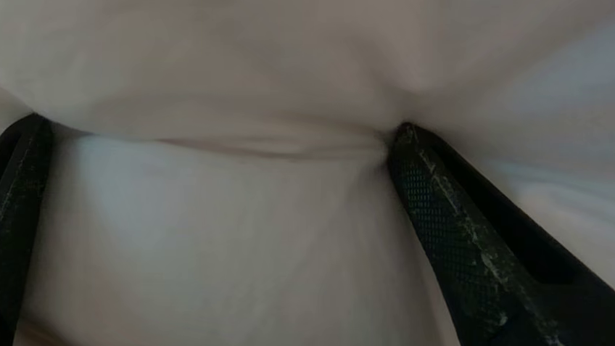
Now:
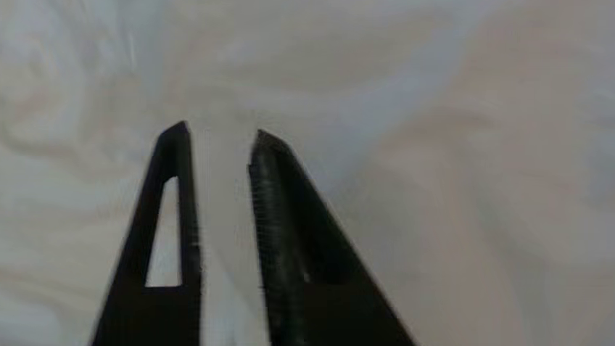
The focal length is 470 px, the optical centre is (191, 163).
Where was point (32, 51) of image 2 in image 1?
out of view
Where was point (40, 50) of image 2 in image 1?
out of view
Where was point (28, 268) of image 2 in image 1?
out of view
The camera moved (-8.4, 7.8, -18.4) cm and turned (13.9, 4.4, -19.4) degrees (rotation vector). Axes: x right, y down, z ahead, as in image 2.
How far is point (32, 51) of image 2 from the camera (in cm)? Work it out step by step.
Match in image 1: out of view, so can't triangulate
Estimated depth: about 26.1 cm
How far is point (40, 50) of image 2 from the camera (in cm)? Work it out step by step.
Match in image 1: out of view, so can't triangulate
Estimated depth: about 26.1 cm
